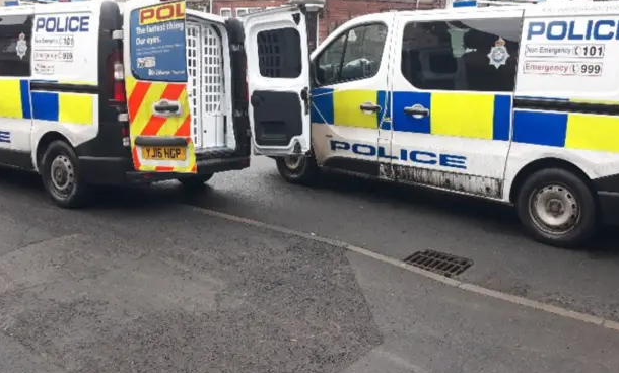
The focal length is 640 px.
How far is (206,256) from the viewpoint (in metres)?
5.05

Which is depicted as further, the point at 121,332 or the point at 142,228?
the point at 142,228

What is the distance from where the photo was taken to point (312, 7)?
707 centimetres

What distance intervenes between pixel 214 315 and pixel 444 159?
2.90 m

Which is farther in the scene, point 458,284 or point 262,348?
point 458,284

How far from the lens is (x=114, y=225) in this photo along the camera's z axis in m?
5.85

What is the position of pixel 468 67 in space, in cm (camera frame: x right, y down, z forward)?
(141, -106, 566)

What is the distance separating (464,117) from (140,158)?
2951 millimetres

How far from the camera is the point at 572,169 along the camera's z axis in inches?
204

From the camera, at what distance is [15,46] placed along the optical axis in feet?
21.2

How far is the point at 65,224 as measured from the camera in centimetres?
583

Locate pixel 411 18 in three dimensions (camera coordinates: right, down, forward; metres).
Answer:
(0.99, -1.63, 6.16)

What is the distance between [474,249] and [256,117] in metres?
2.74

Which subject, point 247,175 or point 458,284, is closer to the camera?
point 458,284

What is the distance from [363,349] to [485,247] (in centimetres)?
215

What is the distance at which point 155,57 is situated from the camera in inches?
216

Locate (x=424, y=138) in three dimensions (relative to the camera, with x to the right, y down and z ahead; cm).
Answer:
(110, -46, 607)

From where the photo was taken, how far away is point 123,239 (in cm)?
545

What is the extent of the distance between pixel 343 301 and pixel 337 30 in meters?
3.77

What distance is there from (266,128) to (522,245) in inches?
115

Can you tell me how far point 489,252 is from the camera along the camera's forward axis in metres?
5.21

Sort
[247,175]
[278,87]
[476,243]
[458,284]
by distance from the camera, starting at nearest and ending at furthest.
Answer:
[458,284] → [476,243] → [278,87] → [247,175]

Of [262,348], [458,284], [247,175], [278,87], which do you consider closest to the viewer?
[262,348]
